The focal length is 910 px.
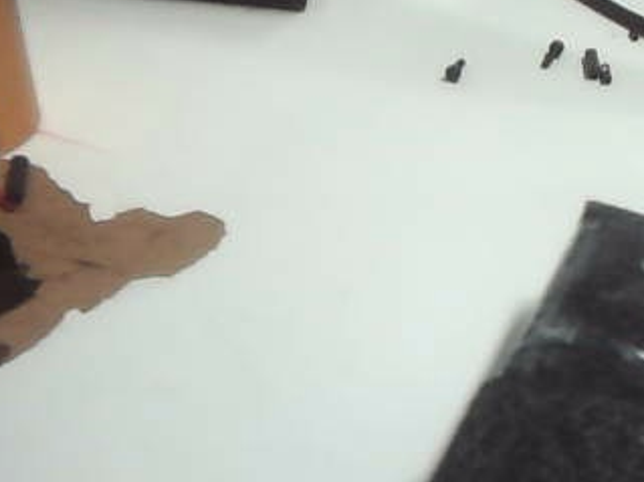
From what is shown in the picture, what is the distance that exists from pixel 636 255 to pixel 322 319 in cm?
7.8

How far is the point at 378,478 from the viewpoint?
0.576 ft

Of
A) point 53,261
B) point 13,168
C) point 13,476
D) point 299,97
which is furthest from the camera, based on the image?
point 299,97

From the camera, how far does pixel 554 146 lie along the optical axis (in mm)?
262

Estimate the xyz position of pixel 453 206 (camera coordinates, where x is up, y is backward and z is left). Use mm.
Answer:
(9, -242, -35)

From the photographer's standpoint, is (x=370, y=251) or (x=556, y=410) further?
(x=370, y=251)

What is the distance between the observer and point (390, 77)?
295mm

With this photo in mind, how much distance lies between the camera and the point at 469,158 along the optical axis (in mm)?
259

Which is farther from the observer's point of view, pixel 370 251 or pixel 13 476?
pixel 370 251

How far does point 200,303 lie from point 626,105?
14.9cm

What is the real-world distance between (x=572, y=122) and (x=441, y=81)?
0.149 feet

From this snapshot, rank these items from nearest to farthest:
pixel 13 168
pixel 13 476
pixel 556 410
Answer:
pixel 556 410, pixel 13 476, pixel 13 168

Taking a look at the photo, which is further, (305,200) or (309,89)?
(309,89)

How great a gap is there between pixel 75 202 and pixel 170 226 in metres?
0.03

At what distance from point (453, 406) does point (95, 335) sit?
0.08 m

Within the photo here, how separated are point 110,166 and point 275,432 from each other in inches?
4.17

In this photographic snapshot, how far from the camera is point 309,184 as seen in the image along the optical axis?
0.826ft

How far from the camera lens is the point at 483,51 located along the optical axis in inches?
12.12

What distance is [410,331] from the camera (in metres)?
0.21

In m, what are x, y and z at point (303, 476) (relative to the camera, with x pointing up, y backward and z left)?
(-0.046, -0.177, 0.004)

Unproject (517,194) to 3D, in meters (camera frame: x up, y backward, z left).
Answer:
(0.013, -0.245, -0.053)

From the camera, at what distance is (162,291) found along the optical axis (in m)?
0.22

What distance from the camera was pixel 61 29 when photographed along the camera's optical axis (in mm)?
322
